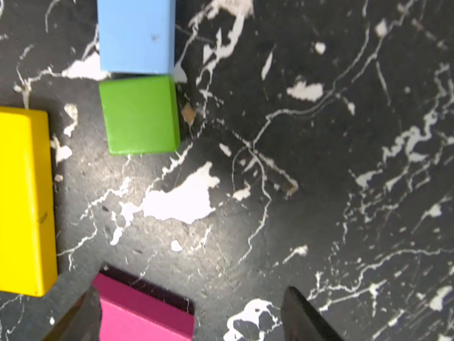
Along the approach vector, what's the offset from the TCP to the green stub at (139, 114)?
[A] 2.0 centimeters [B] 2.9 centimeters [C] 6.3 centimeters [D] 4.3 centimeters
[D] 4.3 centimeters
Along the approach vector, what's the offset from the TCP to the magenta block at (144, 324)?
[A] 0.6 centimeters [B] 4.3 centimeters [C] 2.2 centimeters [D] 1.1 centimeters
[C] 2.2 centimeters
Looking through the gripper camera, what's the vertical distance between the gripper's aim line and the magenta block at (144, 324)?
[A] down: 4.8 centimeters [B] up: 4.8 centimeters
[A] down: 4.8 centimeters
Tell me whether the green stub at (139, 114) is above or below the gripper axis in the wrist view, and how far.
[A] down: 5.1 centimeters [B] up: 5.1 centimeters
[B] up: 5.1 centimeters
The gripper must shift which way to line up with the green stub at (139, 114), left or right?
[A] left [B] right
[A] left
